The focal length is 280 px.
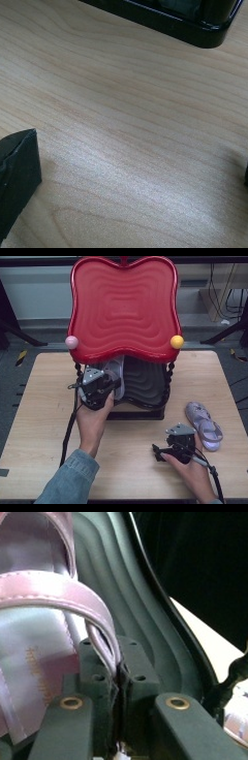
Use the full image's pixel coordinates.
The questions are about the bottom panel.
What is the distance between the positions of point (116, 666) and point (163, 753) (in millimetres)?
31

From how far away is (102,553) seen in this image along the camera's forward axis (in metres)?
0.269

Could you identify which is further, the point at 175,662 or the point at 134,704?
the point at 175,662

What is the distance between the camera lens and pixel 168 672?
26.0 centimetres

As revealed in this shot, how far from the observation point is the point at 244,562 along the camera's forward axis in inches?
35.19

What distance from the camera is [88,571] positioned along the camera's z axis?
0.258 m

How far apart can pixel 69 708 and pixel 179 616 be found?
215 millimetres

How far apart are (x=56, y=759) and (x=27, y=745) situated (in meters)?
0.015

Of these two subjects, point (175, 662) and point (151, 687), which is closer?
point (151, 687)

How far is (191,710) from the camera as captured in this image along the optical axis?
0.072 metres

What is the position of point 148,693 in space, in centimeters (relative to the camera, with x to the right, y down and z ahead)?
(0.7, 1.7, 8.3)

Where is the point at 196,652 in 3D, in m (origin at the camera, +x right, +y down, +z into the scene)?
(0.065, 0.015, 0.270)

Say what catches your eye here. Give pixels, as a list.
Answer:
- pink sandal (0, 618)

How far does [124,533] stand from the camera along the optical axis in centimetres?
28.8

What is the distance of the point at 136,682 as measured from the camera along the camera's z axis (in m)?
0.082

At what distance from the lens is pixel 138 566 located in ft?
0.921

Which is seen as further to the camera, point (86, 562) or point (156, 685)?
point (86, 562)

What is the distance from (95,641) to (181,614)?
0.638 ft
